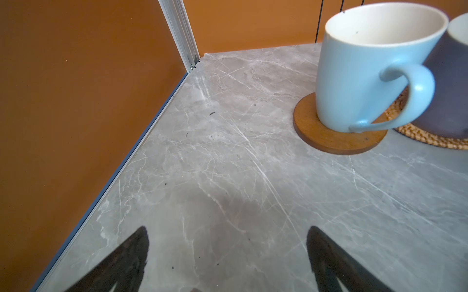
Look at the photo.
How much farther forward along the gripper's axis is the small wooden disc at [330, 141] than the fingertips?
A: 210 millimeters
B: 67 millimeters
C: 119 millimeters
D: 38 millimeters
C
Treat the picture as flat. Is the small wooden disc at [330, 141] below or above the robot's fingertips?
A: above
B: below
A
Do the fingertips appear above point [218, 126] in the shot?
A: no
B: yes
A
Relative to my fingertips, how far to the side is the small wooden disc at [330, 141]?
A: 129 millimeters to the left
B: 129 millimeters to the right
B
